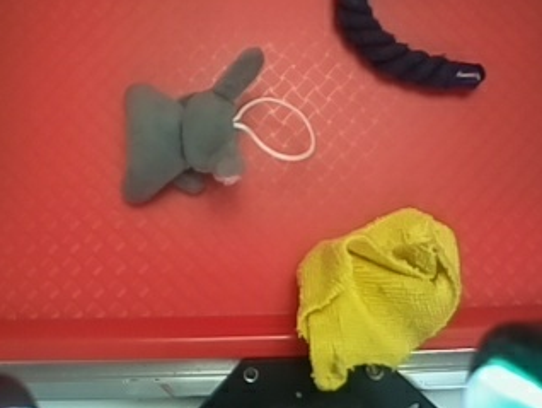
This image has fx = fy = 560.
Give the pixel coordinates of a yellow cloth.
[380, 292]
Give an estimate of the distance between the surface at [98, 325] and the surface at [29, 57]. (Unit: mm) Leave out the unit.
144
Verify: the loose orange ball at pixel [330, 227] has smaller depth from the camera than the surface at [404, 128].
no loose orange ball visible
